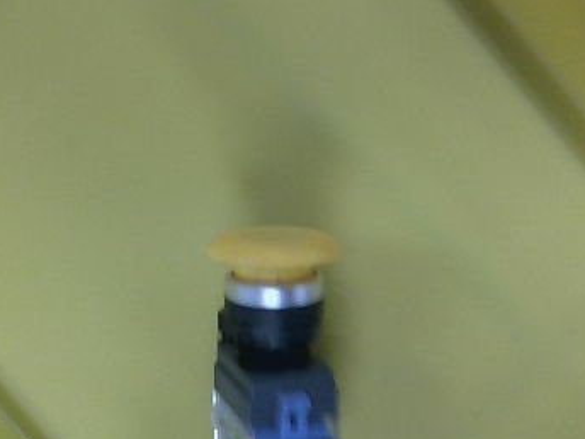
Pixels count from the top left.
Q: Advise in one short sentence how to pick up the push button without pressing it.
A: Grip it by the sides of its dark body and avoid pushing down on the cap.
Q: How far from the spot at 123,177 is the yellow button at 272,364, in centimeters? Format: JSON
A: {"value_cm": 8.2}
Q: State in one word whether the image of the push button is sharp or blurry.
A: Blurry
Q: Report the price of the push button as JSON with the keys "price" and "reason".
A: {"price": null, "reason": "The photo doesn't show what the button costs."}
